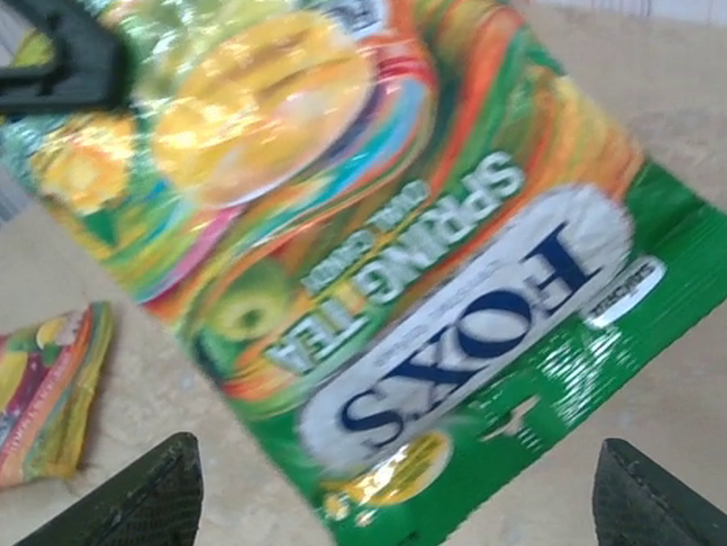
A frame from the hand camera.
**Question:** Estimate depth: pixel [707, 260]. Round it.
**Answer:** 15 cm

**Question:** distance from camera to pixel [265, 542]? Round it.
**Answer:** 31 cm

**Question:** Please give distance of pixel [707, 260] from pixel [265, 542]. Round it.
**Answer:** 25 cm

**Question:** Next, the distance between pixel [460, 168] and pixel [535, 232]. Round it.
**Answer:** 2 cm

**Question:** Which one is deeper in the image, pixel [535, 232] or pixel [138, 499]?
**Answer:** Pixel [535, 232]

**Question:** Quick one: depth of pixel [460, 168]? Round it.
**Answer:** 14 cm

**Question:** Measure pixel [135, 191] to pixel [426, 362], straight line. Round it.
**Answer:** 8 cm

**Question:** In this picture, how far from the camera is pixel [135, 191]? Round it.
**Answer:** 14 cm

